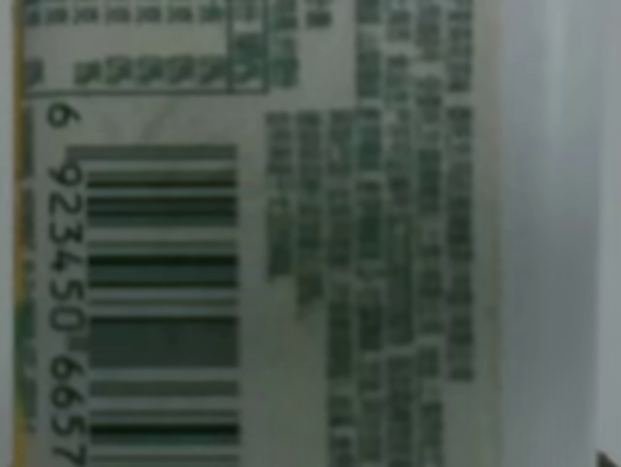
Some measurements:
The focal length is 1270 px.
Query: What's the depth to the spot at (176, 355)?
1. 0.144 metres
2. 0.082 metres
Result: 2
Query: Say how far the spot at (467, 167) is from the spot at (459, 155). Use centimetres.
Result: 0.1 centimetres
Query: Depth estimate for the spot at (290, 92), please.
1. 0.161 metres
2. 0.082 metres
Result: 2
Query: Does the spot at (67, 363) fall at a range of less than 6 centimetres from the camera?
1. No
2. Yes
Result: 1
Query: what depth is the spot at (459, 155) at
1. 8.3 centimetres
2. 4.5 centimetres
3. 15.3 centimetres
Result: 1
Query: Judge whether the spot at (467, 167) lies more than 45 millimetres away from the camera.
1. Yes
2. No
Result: 1
